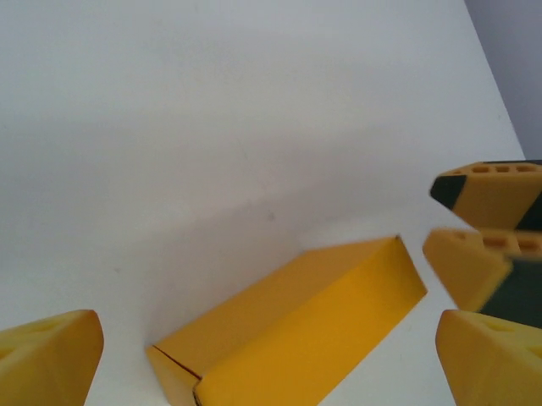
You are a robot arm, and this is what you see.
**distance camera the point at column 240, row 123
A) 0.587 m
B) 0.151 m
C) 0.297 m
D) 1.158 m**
C

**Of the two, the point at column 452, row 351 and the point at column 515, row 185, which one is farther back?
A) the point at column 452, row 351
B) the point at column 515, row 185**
B

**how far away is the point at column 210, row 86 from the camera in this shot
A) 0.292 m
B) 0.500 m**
A

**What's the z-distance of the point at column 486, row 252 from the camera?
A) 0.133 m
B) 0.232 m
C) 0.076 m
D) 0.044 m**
A

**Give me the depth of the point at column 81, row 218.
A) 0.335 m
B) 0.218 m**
B

